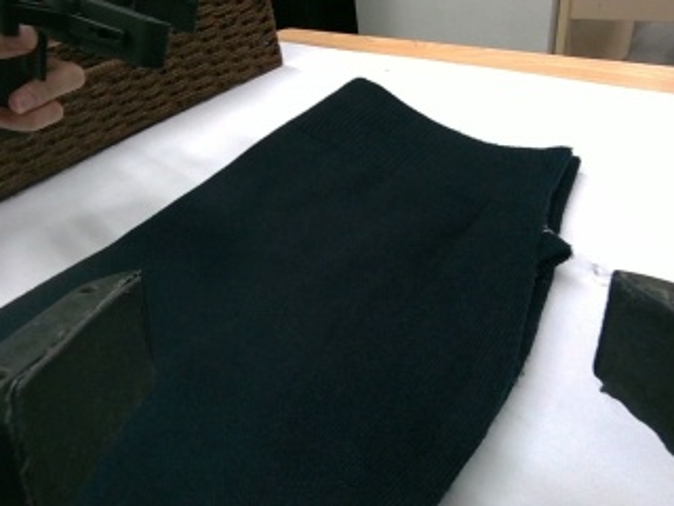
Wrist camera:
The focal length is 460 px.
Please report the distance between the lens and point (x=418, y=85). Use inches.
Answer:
Depth: 16.5 in.
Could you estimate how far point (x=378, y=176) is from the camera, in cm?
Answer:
Looks like 28.5 cm.
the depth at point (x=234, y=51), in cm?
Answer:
That's 49.0 cm.
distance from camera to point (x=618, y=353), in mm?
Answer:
About 82 mm from the camera.
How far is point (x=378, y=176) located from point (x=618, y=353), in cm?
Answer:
They're about 21.5 cm apart.
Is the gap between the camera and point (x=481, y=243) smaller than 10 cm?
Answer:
no
